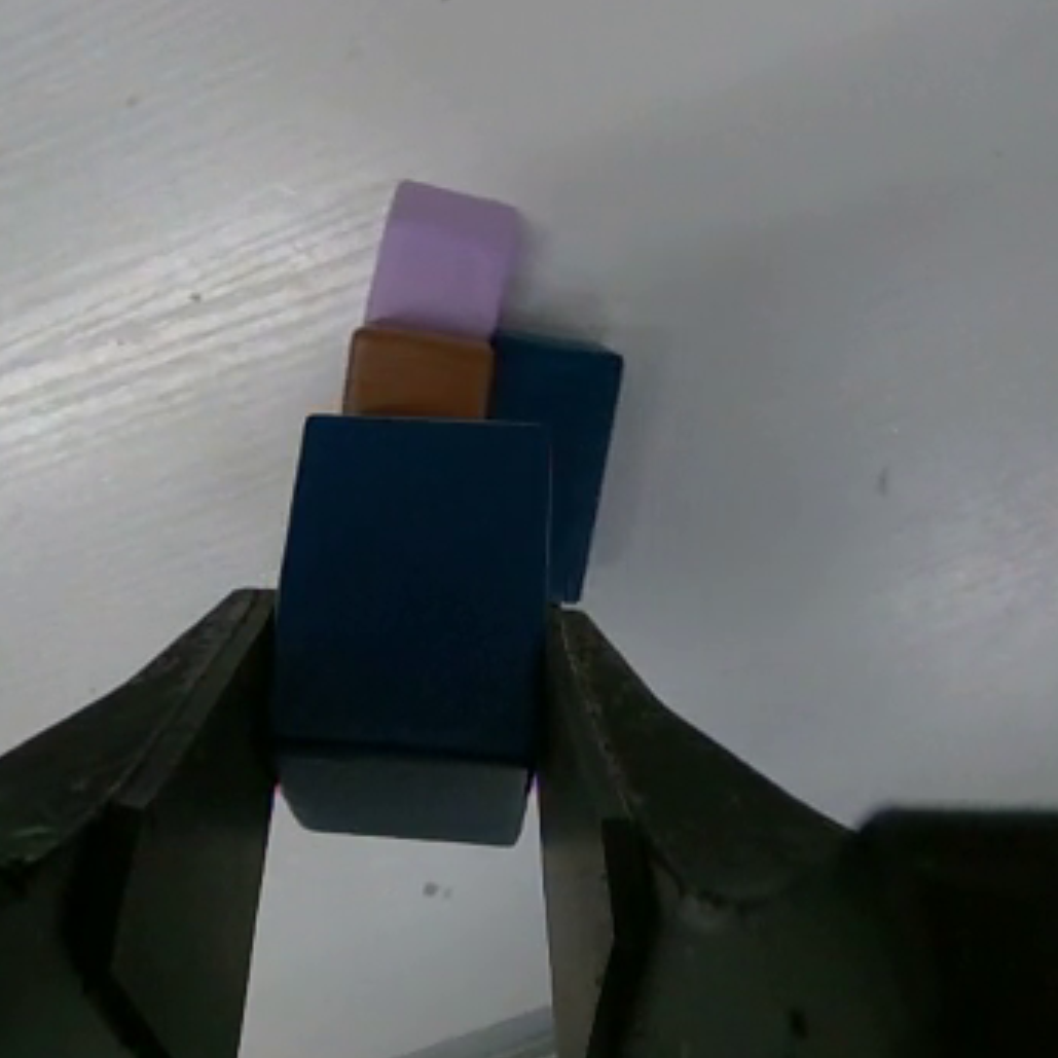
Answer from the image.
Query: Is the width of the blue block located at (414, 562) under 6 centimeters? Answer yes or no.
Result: yes
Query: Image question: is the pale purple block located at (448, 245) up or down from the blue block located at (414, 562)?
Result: up
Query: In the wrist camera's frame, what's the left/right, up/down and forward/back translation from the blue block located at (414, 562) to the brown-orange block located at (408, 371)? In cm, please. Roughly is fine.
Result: 0 centimeters left, then 3 centimeters up, then 12 centimeters forward
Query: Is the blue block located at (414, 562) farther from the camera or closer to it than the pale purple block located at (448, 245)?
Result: closer
